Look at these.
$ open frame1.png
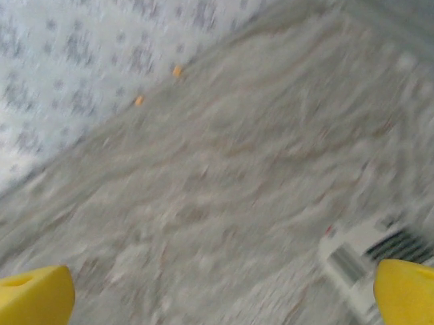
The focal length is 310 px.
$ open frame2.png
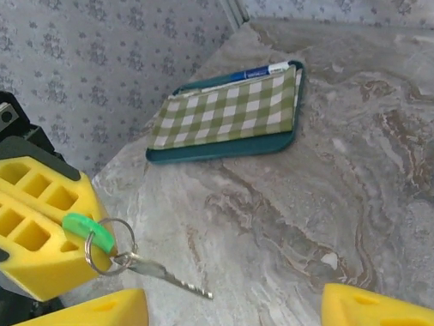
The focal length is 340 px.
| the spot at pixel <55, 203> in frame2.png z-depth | 148mm. |
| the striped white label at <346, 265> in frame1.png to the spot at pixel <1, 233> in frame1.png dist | 499mm. |
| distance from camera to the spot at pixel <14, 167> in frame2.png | 151mm. |
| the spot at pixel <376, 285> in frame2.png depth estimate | 355mm. |
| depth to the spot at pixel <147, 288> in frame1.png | 304mm. |
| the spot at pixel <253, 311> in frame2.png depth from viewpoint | 400mm. |
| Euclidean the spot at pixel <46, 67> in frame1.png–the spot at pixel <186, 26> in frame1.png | 207mm. |
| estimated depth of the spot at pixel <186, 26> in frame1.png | 456mm. |
